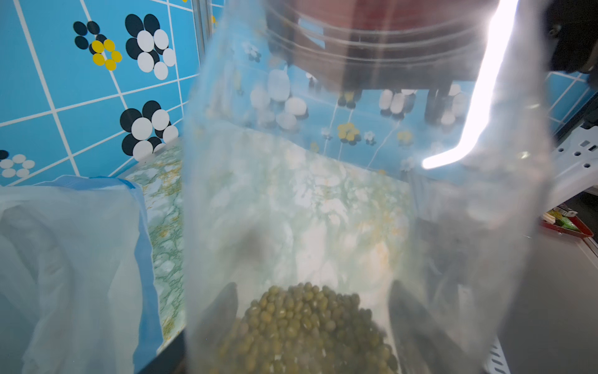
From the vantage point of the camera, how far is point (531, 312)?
17.32 inches

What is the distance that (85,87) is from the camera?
0.405m

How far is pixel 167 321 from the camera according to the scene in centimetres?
31.4

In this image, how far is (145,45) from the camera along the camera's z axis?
0.494m

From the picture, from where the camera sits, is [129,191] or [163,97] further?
[163,97]

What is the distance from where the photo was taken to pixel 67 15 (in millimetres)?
355

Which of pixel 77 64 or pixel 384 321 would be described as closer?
pixel 384 321

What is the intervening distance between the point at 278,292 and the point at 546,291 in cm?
70.3

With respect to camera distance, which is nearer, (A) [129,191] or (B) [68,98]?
(A) [129,191]

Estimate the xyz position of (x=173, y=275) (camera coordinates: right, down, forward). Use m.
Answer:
(-0.232, 0.160, 0.358)

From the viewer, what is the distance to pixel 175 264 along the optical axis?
0.371 meters

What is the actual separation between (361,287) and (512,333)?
393 mm

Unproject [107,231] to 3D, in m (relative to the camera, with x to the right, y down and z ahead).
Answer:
(-0.155, 0.040, 0.160)

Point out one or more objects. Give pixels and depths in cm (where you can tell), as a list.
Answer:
- moldy mung beans (307, 323)
- white bag (64, 259): 11.7 cm

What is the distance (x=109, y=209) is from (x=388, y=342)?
27.2 centimetres

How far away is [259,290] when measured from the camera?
0.182m

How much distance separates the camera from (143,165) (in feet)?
1.711

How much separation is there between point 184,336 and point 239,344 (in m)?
0.020
